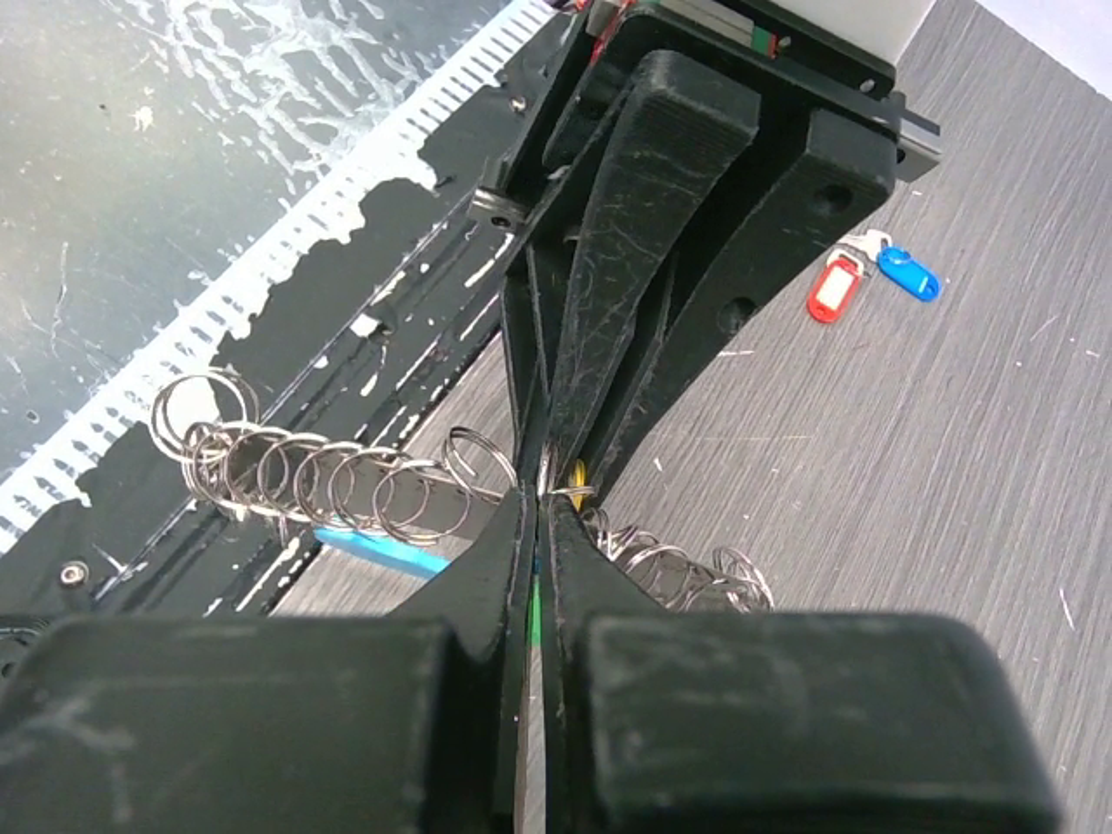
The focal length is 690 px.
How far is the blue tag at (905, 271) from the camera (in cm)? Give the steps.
Actual span ≈ 4.9 cm
Opposite edges: (881, 251), (936, 297)
Span in the image = √((936 − 881)² + (297 − 251)²) = 72 px
Depth = focal length × actual span / span in the image = 690 × 4.9 / 72 = 47.0 cm
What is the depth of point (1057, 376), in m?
0.46
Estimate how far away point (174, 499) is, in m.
0.32
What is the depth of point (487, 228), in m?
0.40
